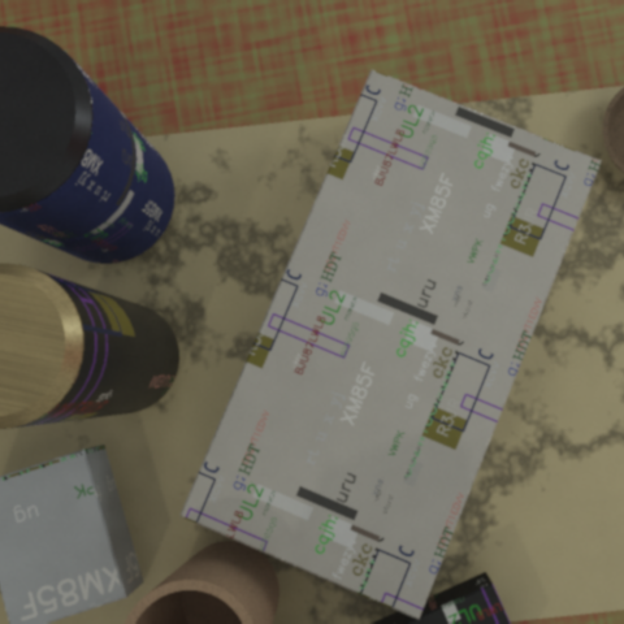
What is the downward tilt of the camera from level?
83°.
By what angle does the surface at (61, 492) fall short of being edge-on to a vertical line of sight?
90°.
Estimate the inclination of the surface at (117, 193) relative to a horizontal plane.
90°.
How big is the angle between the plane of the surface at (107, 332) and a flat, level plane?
90°.
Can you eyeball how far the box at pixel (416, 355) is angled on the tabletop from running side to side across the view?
67°.
